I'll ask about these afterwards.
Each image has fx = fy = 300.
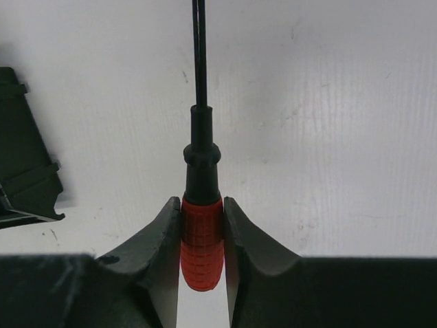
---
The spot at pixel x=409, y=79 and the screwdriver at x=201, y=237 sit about twenty-four centimetres from each other.
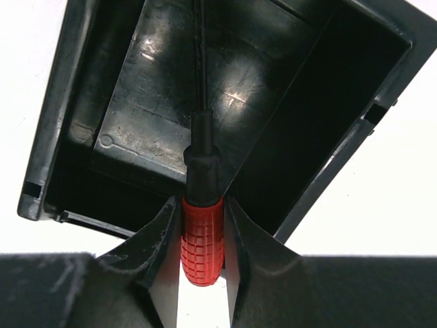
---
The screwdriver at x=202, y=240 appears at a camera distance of thirteen centimetres.
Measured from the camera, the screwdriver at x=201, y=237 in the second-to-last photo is nine centimetres away.
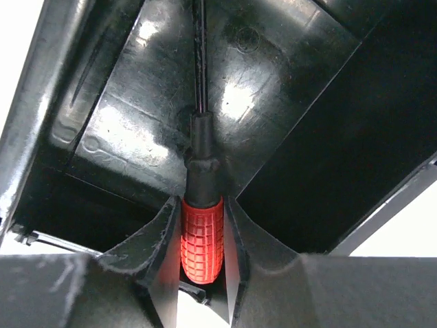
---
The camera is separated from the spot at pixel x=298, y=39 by fourteen centimetres.
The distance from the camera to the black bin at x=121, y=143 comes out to sixteen centimetres.
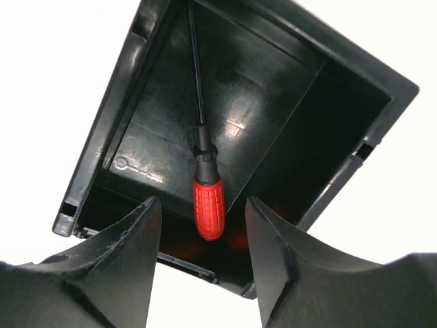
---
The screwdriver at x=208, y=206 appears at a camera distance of twenty-one centimetres.
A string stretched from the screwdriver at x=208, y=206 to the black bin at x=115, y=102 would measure eleven centimetres.
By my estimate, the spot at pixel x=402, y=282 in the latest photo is four centimetres from the camera.
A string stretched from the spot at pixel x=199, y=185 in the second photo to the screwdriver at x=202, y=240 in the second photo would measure three centimetres.
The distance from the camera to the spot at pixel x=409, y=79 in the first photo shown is twenty-five centimetres.
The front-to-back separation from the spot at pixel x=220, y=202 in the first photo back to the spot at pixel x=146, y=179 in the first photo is nineteen centimetres.
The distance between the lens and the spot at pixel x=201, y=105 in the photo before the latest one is thirteen centimetres.
